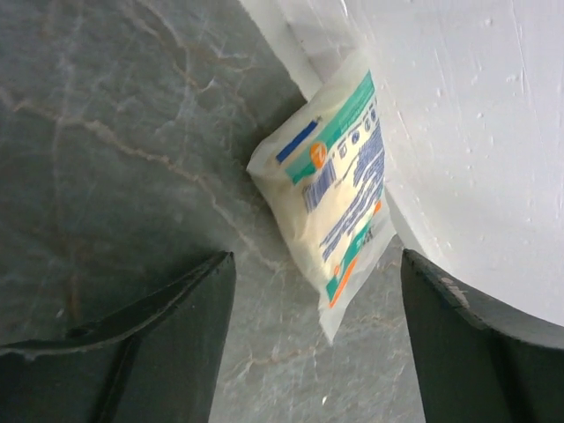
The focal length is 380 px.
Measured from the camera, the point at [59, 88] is 10.4 cm away.
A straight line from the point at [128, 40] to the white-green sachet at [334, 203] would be 9.3 cm long.
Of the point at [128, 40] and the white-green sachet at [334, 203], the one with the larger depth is the white-green sachet at [334, 203].
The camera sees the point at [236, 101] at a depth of 14.7 cm.
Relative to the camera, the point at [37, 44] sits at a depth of 9.9 cm.
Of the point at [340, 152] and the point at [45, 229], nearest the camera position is the point at [45, 229].
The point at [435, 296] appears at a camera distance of 9.8 cm.
